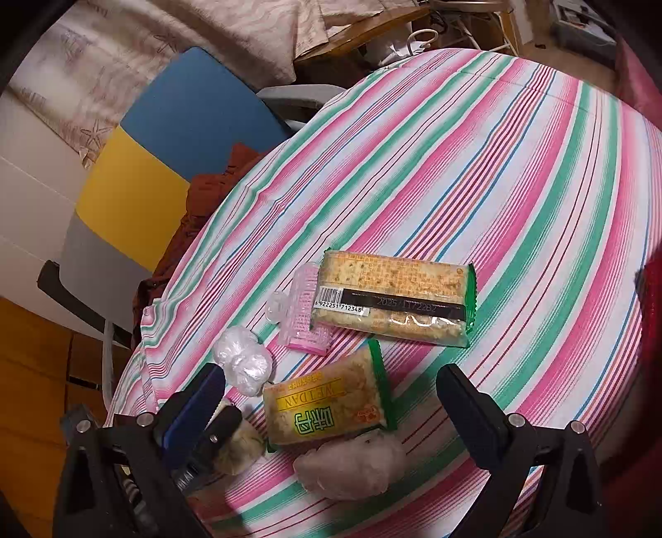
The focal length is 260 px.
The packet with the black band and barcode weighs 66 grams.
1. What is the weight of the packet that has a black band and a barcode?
It weighs 66 grams.
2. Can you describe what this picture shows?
A black two-fingered gripper is over a striped cloth holding two clear-fronted food packets with green edges, a pink plastic item and some bundles of clear plastic, with a blue, yellow and grey chair nearby.
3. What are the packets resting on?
They are resting on a surface covered with a pink, green, white and blue striped cloth.
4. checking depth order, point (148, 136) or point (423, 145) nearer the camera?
In the comparison between point (148, 136) and point (423, 145), the closer to the camera is point (423, 145).
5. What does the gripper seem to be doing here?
It seems to be reaching toward a small group of packets and plastic-wrapped items, perhaps to pick one up or sort them.
